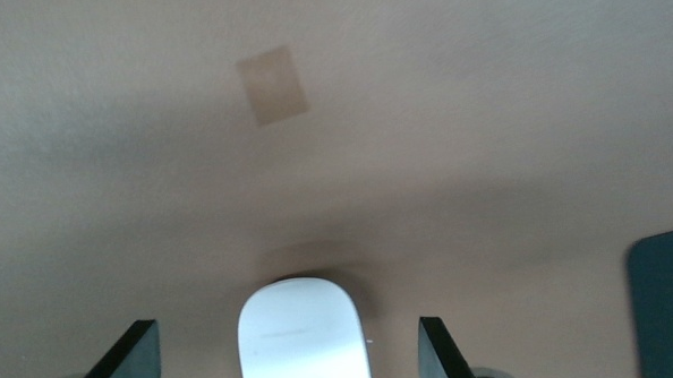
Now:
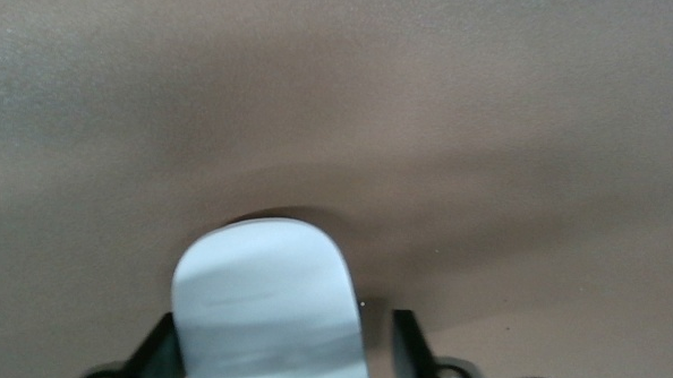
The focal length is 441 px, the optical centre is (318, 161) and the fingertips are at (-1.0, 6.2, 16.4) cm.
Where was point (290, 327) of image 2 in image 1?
[316, 349]
